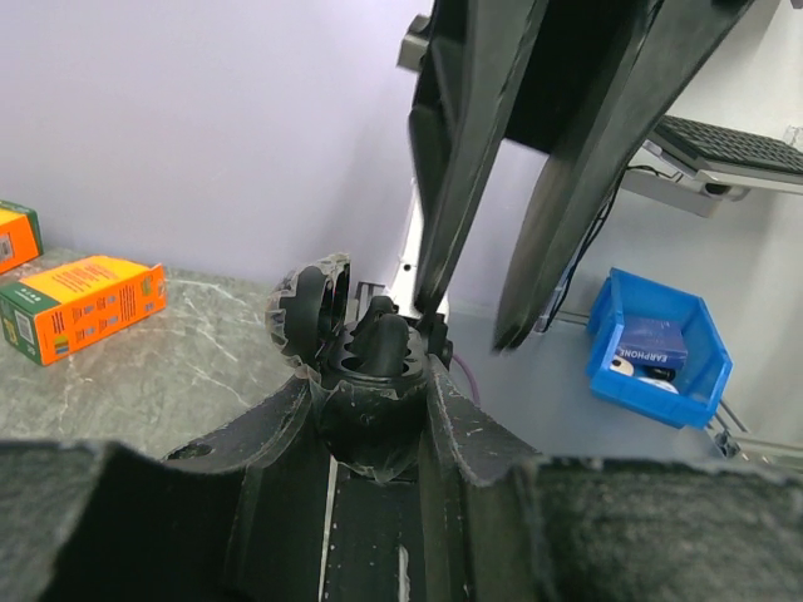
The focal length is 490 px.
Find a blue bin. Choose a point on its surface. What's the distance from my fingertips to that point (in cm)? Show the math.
Where the fingertips would meet: at (380, 362), depth: about 14.9 cm
Blue bin: at (707, 385), depth: about 65.4 cm
Forward = object depth - fingertip depth = 65.4 - 14.9 = 50.5 cm
Right of the fingertips: about 41.8 cm
Down from the fingertips: about 9.2 cm
Total distance = sqrt(forward^2 + right^2 + down^2) = sqrt(50.5^2 + 41.8^2 + 9.2^2) = 66.2 cm
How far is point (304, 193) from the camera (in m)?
0.736
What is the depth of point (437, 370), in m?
0.126
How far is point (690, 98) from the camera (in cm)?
73.7
